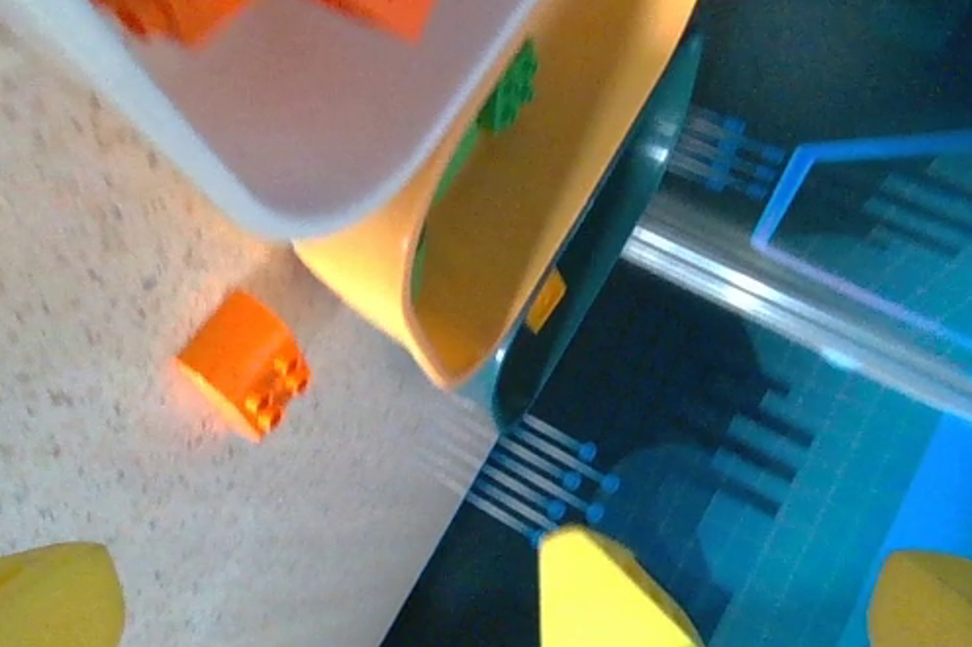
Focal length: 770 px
claw tip to the orange brick at pixel column 243, row 361 distance (centimetres):
18.1
